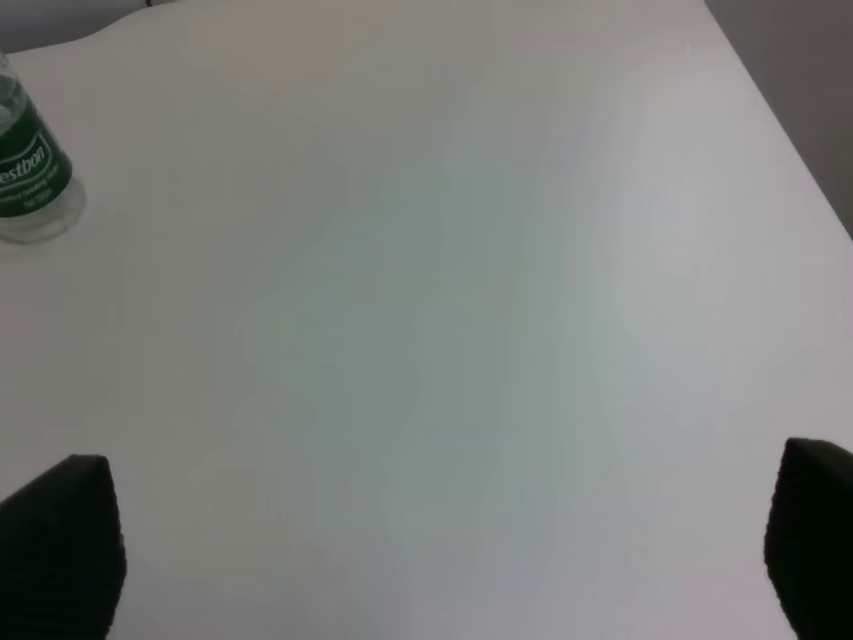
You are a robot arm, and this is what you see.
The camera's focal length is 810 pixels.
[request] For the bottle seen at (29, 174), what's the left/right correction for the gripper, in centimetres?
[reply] left: 17.8 centimetres
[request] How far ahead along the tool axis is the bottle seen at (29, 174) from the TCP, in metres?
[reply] 0.282 metres
